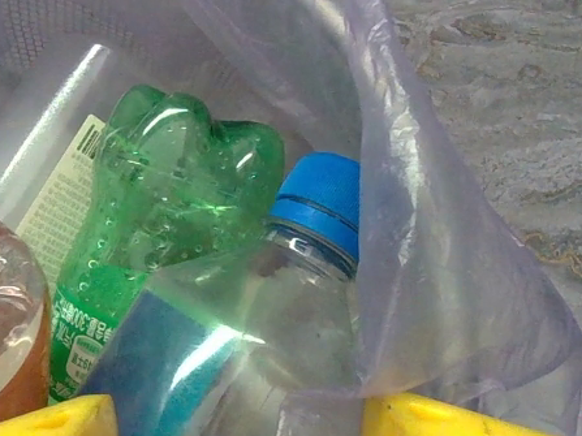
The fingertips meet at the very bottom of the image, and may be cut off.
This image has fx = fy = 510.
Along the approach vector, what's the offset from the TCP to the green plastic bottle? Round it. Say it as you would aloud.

seven centimetres

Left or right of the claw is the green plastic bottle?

left

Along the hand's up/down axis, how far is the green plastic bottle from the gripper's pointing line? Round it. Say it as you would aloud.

two centimetres up

